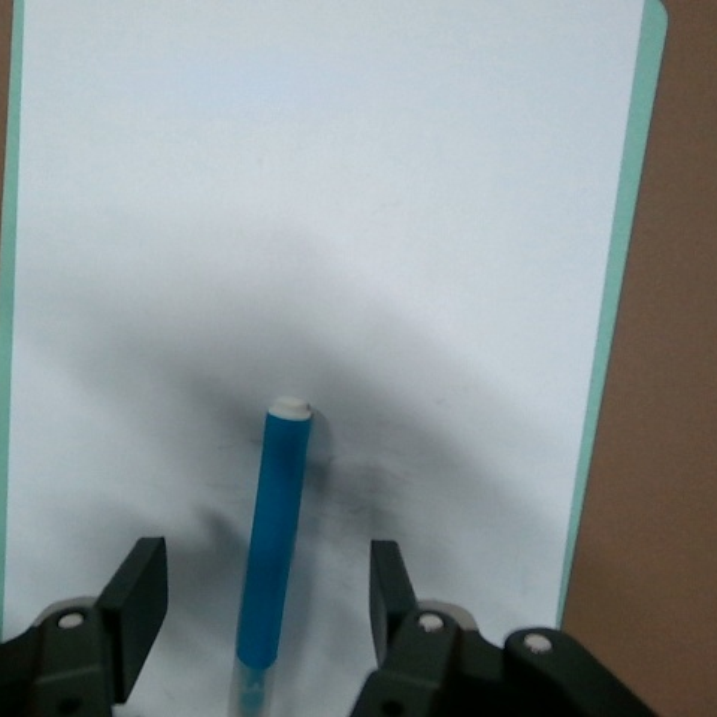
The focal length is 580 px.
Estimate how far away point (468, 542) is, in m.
0.213
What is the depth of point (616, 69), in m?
0.195
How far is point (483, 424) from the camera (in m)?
0.208
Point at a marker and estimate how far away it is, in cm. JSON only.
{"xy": [278, 508], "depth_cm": 20.2}
